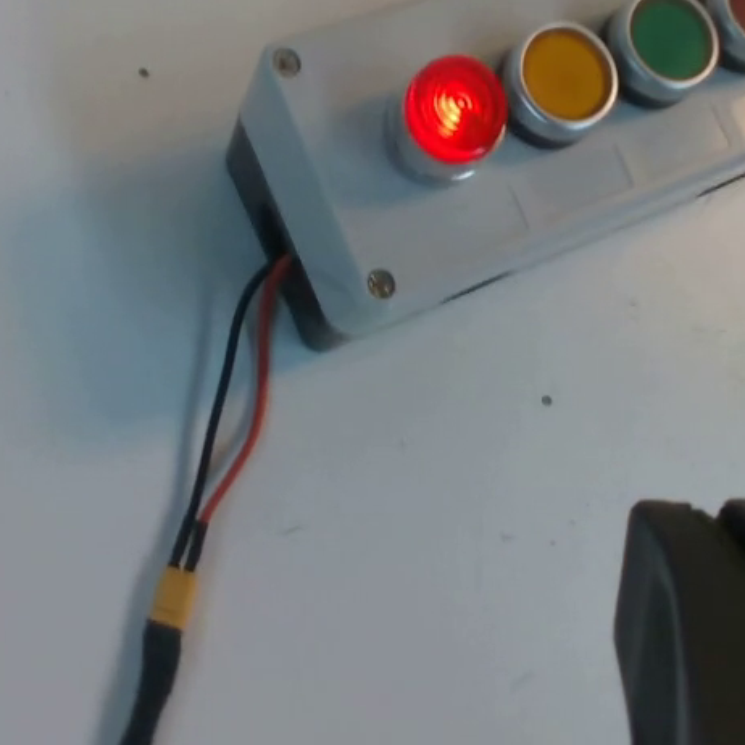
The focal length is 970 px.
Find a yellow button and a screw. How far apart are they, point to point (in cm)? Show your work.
Yellow button: pixel (568, 74), depth ≈ 24.8 cm
Screw: pixel (381, 281), depth ≈ 24.0 cm
Gap across the image ≈ 7.1 cm
Depth gap = 24.8 − 24.0 = 0.8 cm
Total distance = √(gap across the image² + depth gap²) = √(7.1² + 0.8²) = 7.1 cm
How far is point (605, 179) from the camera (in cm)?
25.9
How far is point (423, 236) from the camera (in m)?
0.244
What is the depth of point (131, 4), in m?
0.310
